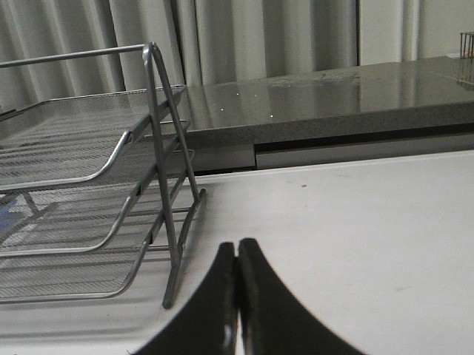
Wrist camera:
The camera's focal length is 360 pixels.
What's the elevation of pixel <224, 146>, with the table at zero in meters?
about 0.055 m
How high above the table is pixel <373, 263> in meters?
about 0.000 m
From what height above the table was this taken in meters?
about 0.277 m
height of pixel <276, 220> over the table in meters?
about 0.000 m
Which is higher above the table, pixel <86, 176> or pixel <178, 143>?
pixel <86, 176>
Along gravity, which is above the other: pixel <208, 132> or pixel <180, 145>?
pixel <180, 145>
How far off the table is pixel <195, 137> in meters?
about 0.080 m
